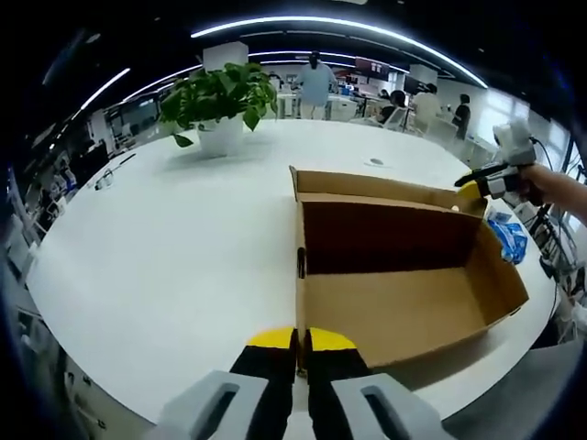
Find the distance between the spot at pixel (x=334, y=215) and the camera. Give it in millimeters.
196
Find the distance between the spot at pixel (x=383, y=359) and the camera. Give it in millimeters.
151
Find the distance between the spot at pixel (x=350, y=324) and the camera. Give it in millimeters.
183
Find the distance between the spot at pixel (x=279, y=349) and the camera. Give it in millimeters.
82
